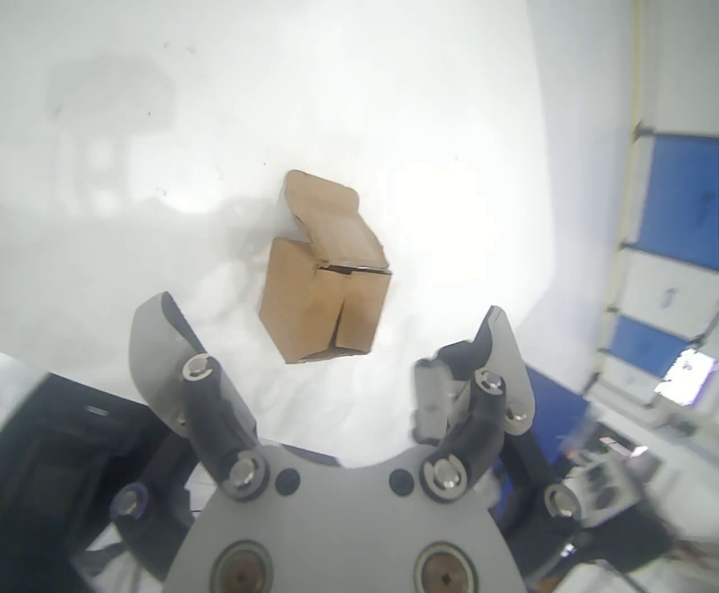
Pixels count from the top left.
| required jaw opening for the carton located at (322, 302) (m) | 0.11 |
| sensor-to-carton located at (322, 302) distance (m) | 0.21 |
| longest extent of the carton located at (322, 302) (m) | 0.17 |
